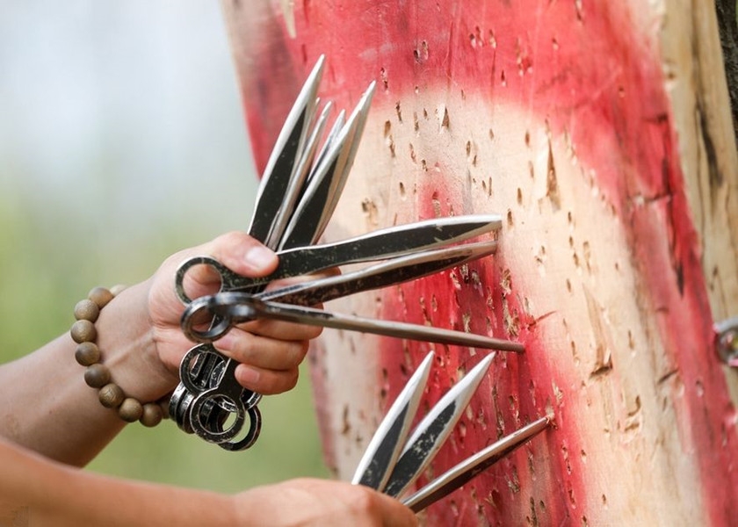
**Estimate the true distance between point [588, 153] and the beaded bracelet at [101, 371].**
351 mm.

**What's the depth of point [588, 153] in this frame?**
640 mm.

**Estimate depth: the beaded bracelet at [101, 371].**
831 mm.

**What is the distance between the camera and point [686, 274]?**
612 mm.

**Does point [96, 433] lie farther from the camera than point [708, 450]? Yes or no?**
Yes.

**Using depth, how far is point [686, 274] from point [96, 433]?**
420 mm.

